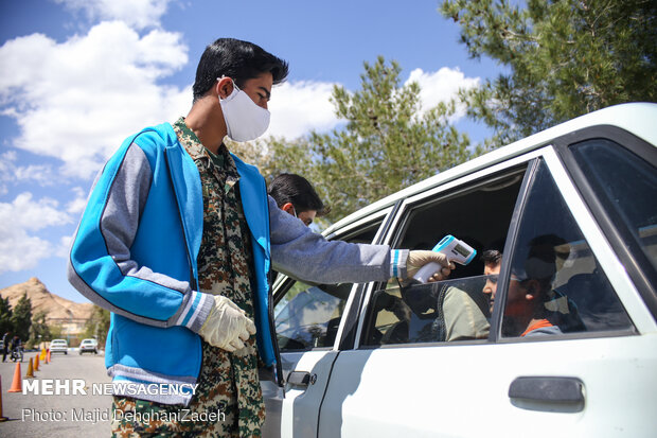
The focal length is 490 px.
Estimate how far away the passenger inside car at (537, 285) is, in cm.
144.0
